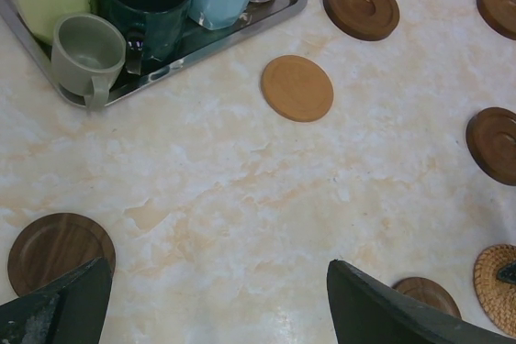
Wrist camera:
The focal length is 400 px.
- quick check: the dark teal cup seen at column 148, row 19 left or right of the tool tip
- left
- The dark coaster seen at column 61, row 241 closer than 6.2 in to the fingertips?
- no
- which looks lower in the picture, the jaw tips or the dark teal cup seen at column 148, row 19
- the jaw tips
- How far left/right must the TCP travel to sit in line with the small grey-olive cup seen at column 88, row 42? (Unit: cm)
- left by 12.5 cm
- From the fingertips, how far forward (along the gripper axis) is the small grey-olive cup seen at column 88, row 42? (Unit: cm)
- 29.9 cm
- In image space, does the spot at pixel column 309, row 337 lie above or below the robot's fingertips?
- below
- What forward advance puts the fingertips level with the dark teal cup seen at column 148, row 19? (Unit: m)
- 0.293 m
